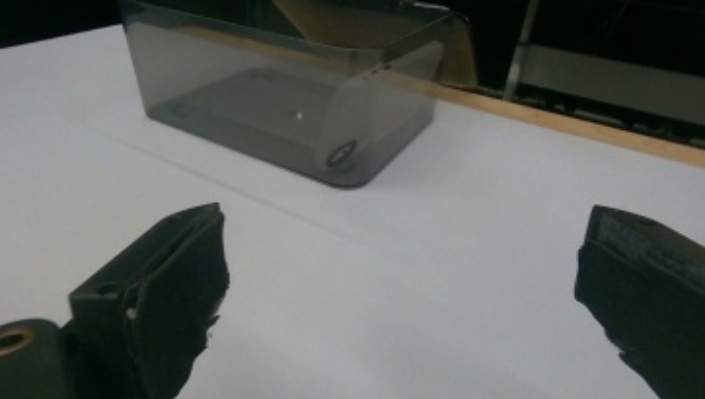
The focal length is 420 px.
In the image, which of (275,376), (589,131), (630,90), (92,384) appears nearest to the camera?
(92,384)

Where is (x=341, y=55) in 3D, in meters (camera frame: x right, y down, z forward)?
(-0.006, -0.083, 0.245)

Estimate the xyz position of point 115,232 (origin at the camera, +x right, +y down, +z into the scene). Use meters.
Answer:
(-0.140, 0.020, 0.251)

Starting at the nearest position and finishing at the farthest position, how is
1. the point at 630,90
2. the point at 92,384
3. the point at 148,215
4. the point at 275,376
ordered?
the point at 92,384 < the point at 275,376 < the point at 148,215 < the point at 630,90

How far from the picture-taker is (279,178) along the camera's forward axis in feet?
1.013

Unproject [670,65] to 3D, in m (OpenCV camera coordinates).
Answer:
(1.089, -0.460, 1.428)

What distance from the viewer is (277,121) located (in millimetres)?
297

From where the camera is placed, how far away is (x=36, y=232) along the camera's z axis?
9.75 inches

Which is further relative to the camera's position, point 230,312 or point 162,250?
point 230,312

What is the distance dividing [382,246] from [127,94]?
31.4 centimetres

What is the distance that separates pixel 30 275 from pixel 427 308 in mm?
208

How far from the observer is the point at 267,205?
0.281 meters

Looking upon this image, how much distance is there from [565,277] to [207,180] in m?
0.240

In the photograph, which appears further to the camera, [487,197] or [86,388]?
[487,197]

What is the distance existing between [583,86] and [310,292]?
171.4cm

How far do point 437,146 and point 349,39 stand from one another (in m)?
0.153

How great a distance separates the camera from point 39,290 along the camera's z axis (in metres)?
0.213

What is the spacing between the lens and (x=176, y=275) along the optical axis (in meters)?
0.071

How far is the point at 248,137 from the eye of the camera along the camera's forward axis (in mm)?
320

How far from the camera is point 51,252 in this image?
0.236 meters

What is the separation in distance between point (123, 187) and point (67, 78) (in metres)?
0.236

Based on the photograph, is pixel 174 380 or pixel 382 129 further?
pixel 382 129

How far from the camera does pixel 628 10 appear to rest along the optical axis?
1.398 meters
